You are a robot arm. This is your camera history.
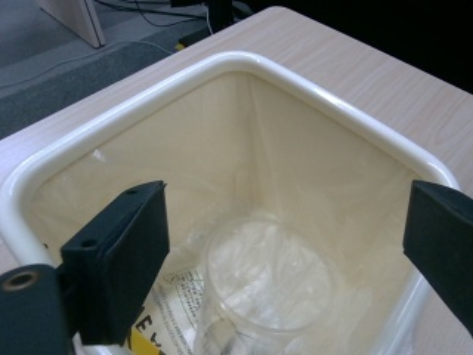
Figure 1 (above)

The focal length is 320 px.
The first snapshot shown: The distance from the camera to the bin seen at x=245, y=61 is 19.1 cm.
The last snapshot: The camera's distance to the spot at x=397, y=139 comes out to 15.6 cm.
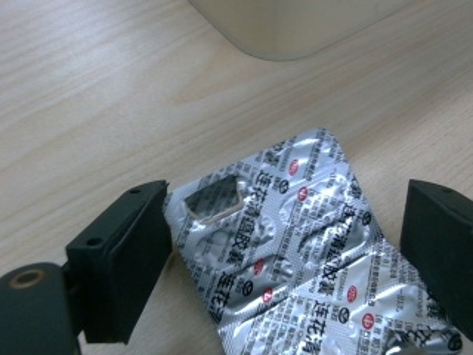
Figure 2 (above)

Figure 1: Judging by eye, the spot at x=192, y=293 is 24.9 cm from the camera.
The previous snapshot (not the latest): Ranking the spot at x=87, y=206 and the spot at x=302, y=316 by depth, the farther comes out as the spot at x=302, y=316.
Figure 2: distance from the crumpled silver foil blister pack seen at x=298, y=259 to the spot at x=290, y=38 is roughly 9.0 cm
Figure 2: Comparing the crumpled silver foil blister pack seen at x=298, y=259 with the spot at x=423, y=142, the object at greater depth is the spot at x=423, y=142.
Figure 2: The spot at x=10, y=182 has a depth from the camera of 12.4 cm.
